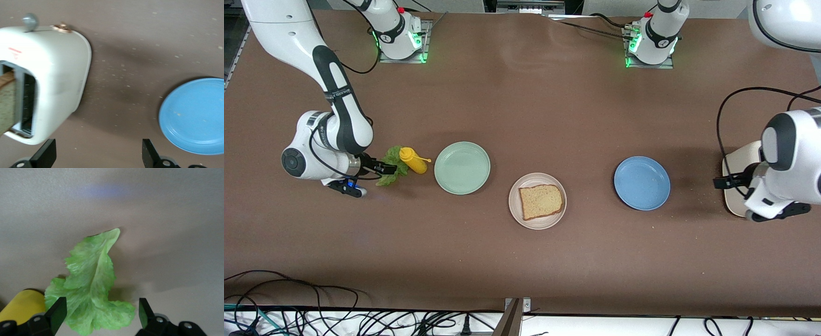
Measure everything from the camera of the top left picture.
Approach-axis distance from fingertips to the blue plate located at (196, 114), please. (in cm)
18.3 centimeters
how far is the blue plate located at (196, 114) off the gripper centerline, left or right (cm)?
right: 22.1 centimeters
